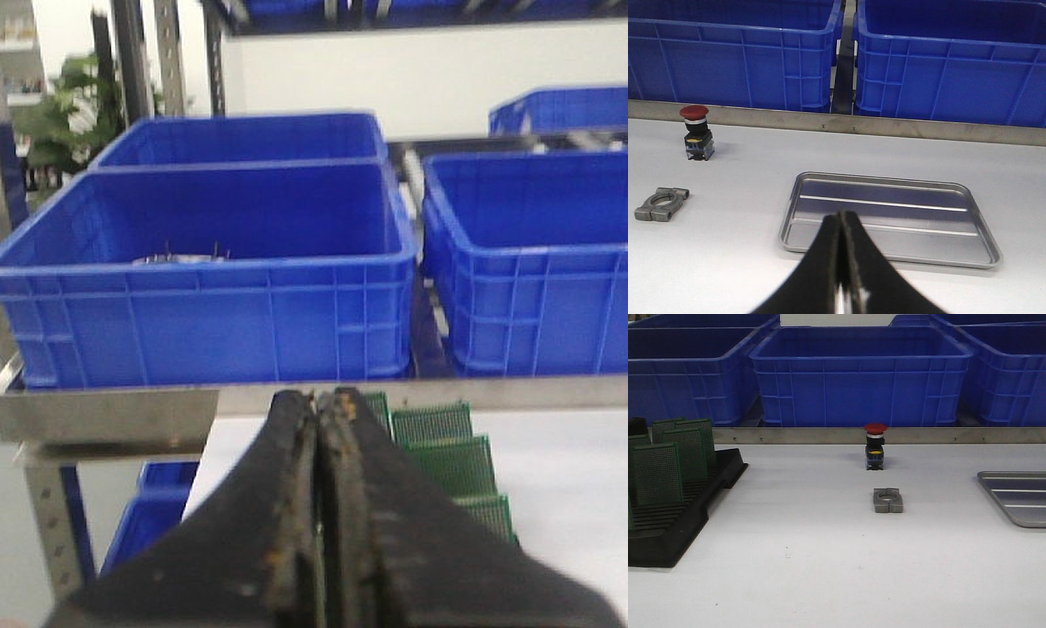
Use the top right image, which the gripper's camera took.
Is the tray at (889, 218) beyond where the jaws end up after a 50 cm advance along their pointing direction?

No

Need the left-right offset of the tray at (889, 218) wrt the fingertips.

62 mm to the right

